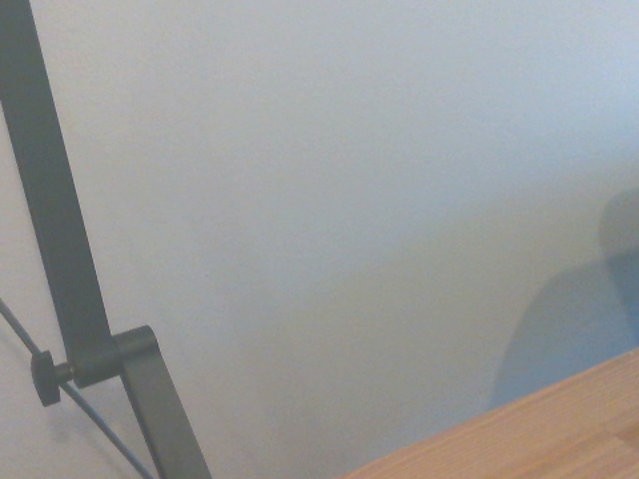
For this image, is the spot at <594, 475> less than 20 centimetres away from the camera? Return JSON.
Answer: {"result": false}
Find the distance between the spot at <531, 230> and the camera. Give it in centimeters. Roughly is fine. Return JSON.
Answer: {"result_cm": 87}
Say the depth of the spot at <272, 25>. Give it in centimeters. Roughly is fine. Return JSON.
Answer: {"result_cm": 63}
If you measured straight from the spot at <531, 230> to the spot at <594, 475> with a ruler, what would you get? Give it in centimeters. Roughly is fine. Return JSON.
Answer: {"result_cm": 46}
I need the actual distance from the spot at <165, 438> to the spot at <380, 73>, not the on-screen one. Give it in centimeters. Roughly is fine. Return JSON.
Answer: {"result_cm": 37}
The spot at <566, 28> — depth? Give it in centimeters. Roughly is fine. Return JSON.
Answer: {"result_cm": 78}
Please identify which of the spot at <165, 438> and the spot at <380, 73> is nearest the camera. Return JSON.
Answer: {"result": "spot at <165, 438>"}
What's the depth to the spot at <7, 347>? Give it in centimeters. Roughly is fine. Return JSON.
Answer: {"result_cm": 62}
